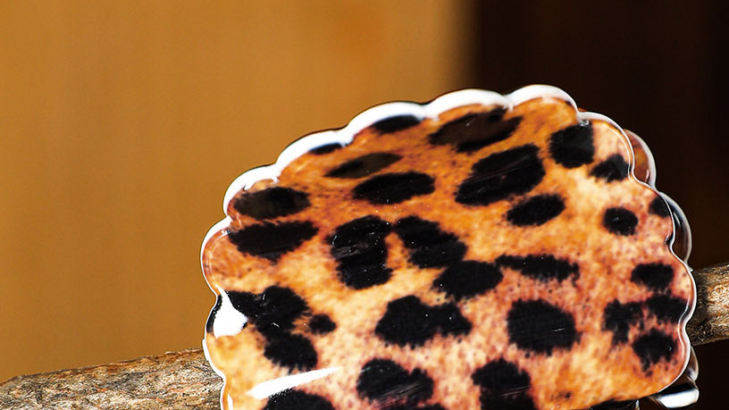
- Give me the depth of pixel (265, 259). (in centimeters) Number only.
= 29.2
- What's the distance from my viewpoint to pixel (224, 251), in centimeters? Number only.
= 29.0
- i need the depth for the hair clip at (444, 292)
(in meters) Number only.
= 0.292
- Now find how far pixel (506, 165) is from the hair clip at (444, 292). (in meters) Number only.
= 0.022
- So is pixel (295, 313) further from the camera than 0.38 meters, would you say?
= No
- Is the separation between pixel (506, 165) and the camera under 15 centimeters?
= No
